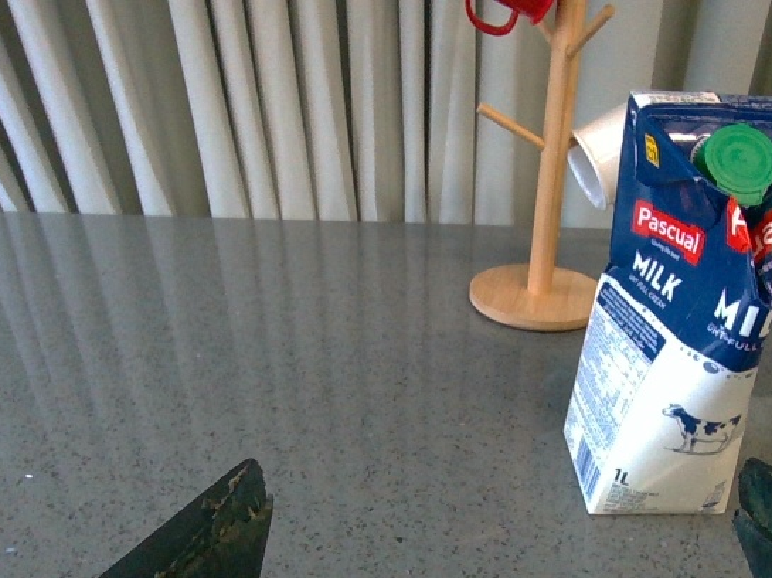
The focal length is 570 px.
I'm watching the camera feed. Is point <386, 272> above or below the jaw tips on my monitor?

above

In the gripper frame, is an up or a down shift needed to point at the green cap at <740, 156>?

up

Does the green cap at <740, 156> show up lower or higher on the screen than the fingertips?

higher

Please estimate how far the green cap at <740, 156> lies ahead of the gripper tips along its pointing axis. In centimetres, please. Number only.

14.9

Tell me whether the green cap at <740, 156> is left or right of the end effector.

right

